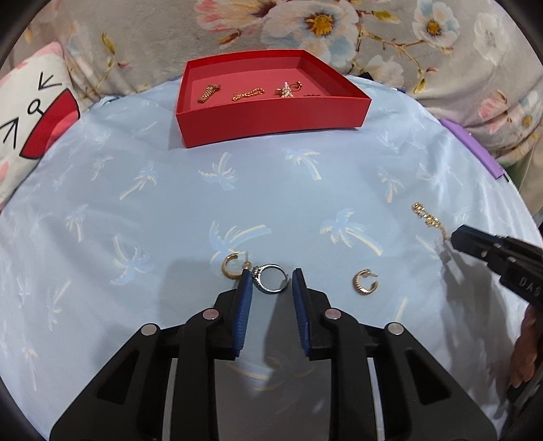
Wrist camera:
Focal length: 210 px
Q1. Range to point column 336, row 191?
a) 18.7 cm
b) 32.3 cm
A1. a)

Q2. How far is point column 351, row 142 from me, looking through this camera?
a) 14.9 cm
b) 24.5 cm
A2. b)

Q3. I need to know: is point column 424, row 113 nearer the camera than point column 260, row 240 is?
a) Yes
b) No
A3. b)

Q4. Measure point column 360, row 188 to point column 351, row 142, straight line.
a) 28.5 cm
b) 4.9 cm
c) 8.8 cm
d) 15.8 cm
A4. c)

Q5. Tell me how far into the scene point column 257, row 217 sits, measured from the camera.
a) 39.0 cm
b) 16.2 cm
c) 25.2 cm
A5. b)

